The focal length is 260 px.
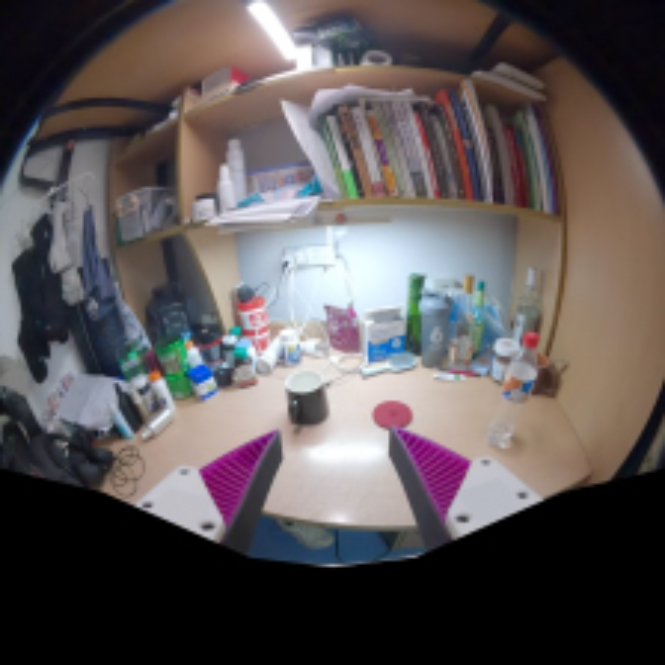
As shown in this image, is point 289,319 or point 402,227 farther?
point 289,319

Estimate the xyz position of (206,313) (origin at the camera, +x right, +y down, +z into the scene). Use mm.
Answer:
(-583, -81, 1083)

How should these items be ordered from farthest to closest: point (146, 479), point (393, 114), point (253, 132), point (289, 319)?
point (289, 319), point (253, 132), point (393, 114), point (146, 479)

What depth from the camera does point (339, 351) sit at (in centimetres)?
88.5

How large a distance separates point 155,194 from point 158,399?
616 millimetres

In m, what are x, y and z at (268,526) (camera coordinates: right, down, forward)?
(-0.329, 0.987, 0.991)

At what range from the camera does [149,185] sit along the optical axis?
0.723 metres

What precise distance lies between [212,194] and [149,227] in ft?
0.743

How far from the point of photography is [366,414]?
0.595 metres

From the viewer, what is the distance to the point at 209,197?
62.1cm

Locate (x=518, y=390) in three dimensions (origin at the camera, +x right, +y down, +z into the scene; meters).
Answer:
(0.332, 0.107, 0.371)

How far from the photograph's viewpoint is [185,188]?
0.548m

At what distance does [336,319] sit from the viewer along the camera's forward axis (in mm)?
843

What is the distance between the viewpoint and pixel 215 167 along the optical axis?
2.156 ft

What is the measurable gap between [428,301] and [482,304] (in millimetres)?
185

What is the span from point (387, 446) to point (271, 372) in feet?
1.430

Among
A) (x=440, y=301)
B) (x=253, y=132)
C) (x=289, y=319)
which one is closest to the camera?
(x=440, y=301)

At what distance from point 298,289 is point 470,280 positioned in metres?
0.648

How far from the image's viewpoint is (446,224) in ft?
2.713

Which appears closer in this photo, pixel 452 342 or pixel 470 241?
pixel 452 342

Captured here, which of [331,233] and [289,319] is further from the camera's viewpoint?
[289,319]

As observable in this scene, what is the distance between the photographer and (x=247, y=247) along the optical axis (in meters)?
0.975

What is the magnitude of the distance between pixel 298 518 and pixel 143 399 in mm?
524
